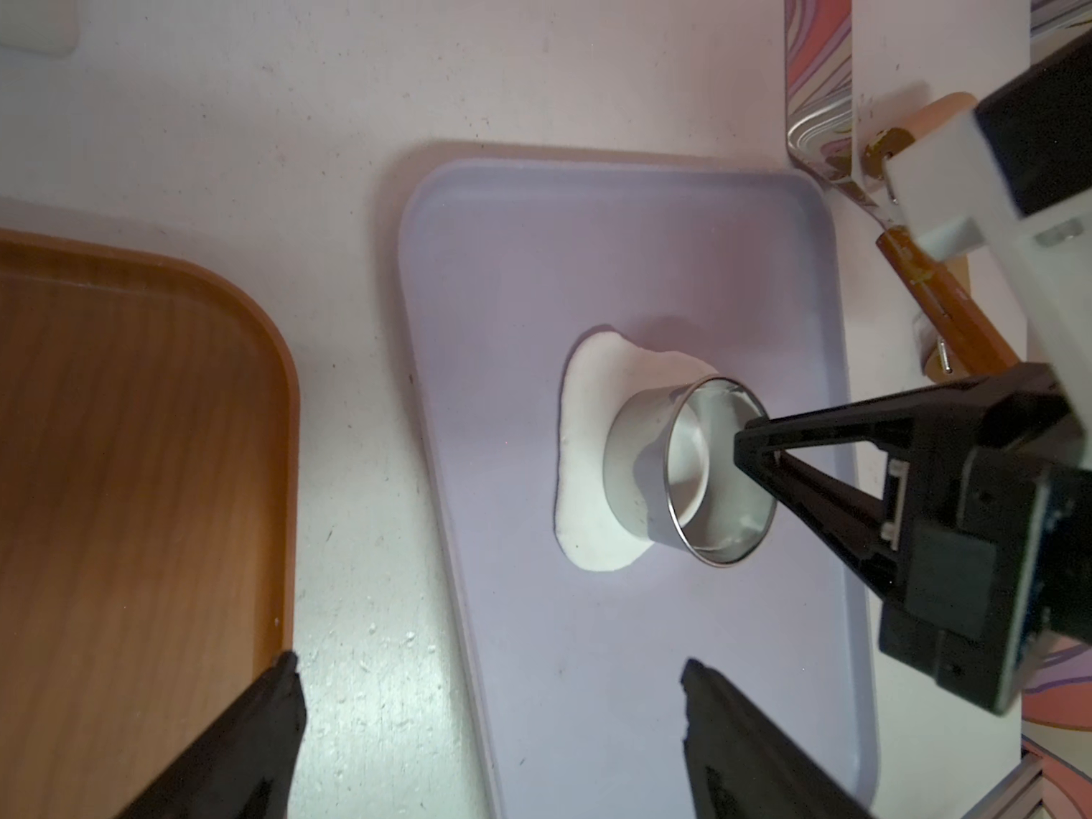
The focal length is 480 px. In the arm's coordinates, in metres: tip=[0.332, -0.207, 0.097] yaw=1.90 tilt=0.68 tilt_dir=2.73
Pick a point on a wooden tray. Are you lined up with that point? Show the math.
Wooden tray: at (19, 447)
Where the gripper would land if lowered vertically: (371, 582)
Offset right in the picture ~ -0.092 m
Offset up in the picture ~ 0.046 m
Picture right, in the arm's axes = (cos(yaw), sin(yaw)) = (cos(1.90), sin(1.90)) = (-0.323, 0.946)
Picture up, in the arm's axes = (-sin(yaw), cos(yaw)) = (-0.946, -0.323)
Move = offset right * picture right + offset up * picture up = -0.092 * (-0.323, 0.946) + 0.046 * (-0.946, -0.323) = (-0.014, -0.102) m
New position = tip + move = (0.332, -0.207) + (-0.014, -0.102) = (0.318, -0.309) m
Length of the move = sqrt((-0.014)**2 + (-0.102)**2) = 0.103 m
Lined up (within 0.02 m)? 0.103 >= 0.02, so no
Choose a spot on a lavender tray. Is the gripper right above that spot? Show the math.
Lavender tray: at (615, 223)
Where the gripper would land if lowered vertically: (371, 582)
Offset right in the picture ~ 0.109 m
Offset up in the picture ~ 0.137 m
Picture right, in the arm's axes = (cos(yaw), sin(yaw)) = (cos(1.90), sin(1.90)) = (-0.323, 0.946)
Picture up, in the arm's axes = (-sin(yaw), cos(yaw)) = (-0.946, -0.323)
Move = offset right * picture right + offset up * picture up = 0.109 * (-0.323, 0.946) + 0.137 * (-0.946, -0.323) = (-0.165, 0.059) m
New position = tip + move = (0.332, -0.207) + (-0.165, 0.059) = (0.167, -0.148) m
Length of the move = sqrt((-0.165)**2 + 0.059**2) = 0.175 m
Lined up (within 0.02 m)? 0.175 >= 0.02, so no
